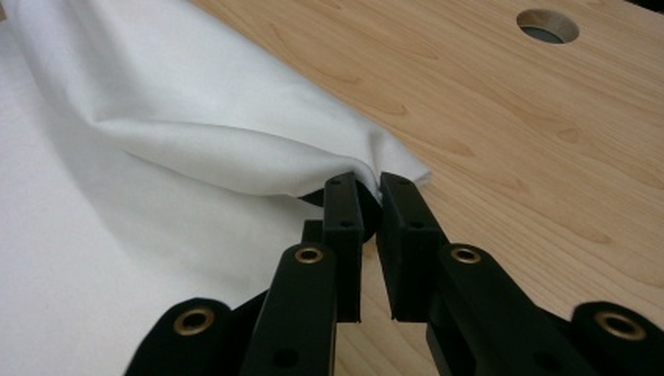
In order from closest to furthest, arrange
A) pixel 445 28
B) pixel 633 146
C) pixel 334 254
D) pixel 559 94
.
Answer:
pixel 334 254
pixel 633 146
pixel 559 94
pixel 445 28

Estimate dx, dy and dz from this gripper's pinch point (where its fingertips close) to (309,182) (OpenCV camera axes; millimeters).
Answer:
(-18, -9, 21)

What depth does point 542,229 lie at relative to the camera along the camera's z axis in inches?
7.15

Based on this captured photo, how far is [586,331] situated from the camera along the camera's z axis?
0.056 metres

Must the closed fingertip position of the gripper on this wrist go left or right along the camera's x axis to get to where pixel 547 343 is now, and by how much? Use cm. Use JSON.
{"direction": "right", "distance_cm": 2.3}

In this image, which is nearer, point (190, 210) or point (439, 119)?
point (190, 210)

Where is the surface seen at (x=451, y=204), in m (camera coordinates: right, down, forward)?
(0.067, 0.009, 0.189)

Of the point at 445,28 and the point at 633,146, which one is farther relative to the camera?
the point at 445,28

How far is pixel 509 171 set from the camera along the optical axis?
0.662 feet

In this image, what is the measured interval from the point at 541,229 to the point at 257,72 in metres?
0.173

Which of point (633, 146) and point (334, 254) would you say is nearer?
point (334, 254)

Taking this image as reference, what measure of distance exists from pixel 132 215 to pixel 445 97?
0.678 ft

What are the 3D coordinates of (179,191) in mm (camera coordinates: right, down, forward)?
(-83, 2, 185)

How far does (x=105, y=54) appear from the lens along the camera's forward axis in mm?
189

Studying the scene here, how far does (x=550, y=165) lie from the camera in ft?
0.671

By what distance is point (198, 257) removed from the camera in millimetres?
167

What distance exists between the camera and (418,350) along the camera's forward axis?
14.9 centimetres

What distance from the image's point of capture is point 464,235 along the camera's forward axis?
7.05 inches

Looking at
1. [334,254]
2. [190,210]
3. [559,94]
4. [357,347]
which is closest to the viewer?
[334,254]

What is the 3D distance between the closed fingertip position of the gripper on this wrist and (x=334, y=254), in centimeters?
4.2

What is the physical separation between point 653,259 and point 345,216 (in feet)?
0.619

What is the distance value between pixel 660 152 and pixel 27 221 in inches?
14.47

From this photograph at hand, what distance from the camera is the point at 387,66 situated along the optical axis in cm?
25.1

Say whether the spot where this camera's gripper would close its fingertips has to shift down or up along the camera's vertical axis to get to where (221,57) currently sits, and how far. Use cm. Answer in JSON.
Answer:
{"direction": "up", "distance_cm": 7.8}

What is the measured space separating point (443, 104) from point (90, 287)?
0.228 metres

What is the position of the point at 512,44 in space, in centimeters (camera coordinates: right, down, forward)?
(14.4, -11.3, 26.8)

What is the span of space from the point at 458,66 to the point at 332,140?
0.479 feet
